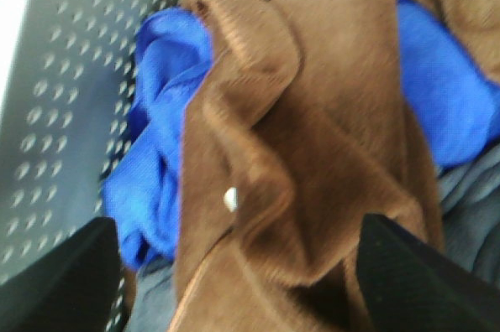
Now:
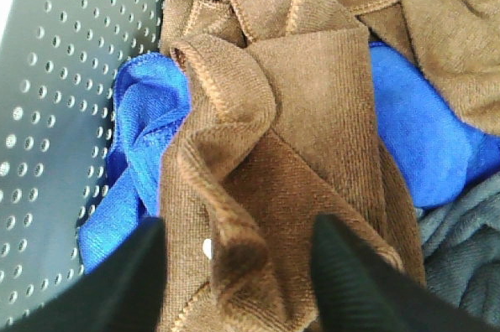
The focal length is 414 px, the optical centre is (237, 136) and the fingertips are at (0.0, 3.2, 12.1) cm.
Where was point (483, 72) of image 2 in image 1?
out of view
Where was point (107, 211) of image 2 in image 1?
[130, 165]
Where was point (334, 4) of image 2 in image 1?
out of view
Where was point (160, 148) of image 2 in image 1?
[182, 103]
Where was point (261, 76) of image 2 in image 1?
[285, 29]
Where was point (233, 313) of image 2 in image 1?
[255, 256]
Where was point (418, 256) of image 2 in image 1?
[436, 212]
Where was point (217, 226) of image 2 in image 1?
[245, 167]
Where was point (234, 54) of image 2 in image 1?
[259, 7]
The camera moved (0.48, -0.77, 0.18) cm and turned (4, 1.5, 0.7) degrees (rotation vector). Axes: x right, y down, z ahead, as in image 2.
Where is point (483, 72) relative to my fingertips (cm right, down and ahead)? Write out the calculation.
In image 1: out of view, so can't triangulate
Depth ≈ 19.3 cm
Right of the camera = (x - centre x) × depth / focal length = (483 - 237) × 19.3 / 414 = 11.5 cm
Down from the camera = (y - centre y) × depth / focal length = (72 - 136) × 19.3 / 414 = -3.0 cm
Offset = (right, down, depth) - fingertips = (11.5, -3.0, 19.3) - (0.0, 3.2, 12.1) = (11.5, -6.2, 7.2) cm
Would closing now pinch that exact spot? no
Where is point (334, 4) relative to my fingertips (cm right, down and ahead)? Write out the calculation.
In image 1: out of view, so can't triangulate
Depth ≈ 19.8 cm
Right of the camera = (x - centre x) × depth / focal length = (334 - 237) × 19.8 / 414 = 4.6 cm
Down from the camera = (y - centre y) × depth / focal length = (4 - 136) × 19.8 / 414 = -6.3 cm
Offset = (right, down, depth) - fingertips = (4.6, -6.3, 19.8) - (0.0, 3.2, 12.1) = (4.6, -9.5, 7.7) cm
Would closing now pinch that exact spot? no
